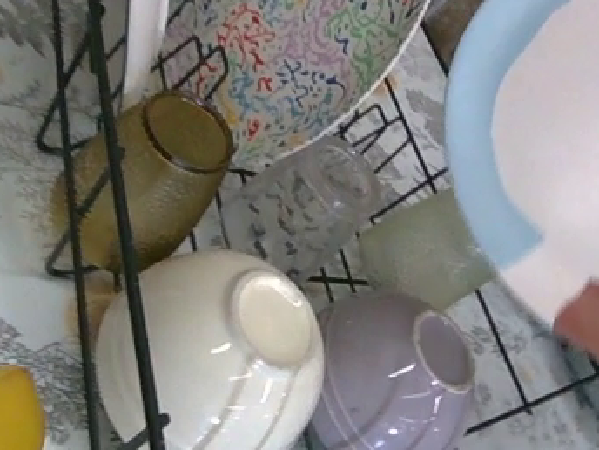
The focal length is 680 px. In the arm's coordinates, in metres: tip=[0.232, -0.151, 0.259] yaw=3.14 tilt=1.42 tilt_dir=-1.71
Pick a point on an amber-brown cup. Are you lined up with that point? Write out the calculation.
Amber-brown cup: pixel (176, 142)
Going straight down, the gripper lands: below the picture
Gap right in the picture ~ 0.005 m
Gap up in the picture ~ 0.197 m
Picture right, in the arm's axes = (cos(yaw), sin(yaw)) = (cos(3.14), sin(3.14)) = (-1.000, 0.002)
Picture up, in the arm's axes = (-sin(yaw), cos(yaw)) = (-0.002, -1.000)
Move = gap right * picture right + gap up * picture up = 0.005 * (-1.000, 0.002) + 0.197 * (-0.002, -1.000) = (-0.005, -0.197) m
New position = tip + move = (0.232, -0.151) + (-0.005, -0.197) = (0.227, -0.348) m
Distance to move = sqrt((-0.005)**2 + (-0.197)**2) = 0.197 m
Lined up (within 0.02 m)? 0.197 >= 0.02, so no
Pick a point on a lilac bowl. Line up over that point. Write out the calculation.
Lilac bowl: pixel (394, 409)
Going straight down, the gripper lands: below the picture
Gap right in the picture ~ 0.174 m
Gap up in the picture ~ 0.145 m
Picture right, in the arm's axes = (cos(yaw), sin(yaw)) = (cos(3.14), sin(3.14)) = (-1.000, 0.002)
Picture up, in the arm's axes = (-sin(yaw), cos(yaw)) = (-0.002, -1.000)
Move = gap right * picture right + gap up * picture up = 0.174 * (-1.000, 0.002) + 0.145 * (-0.002, -1.000) = (-0.174, -0.145) m
New position = tip + move = (0.232, -0.151) + (-0.174, -0.145) = (0.058, -0.296) m
Distance to move = sqrt((-0.174)**2 + (-0.145)**2) = 0.226 m
Lined up already (within 0.02 m)? 0.226 >= 0.02, so no
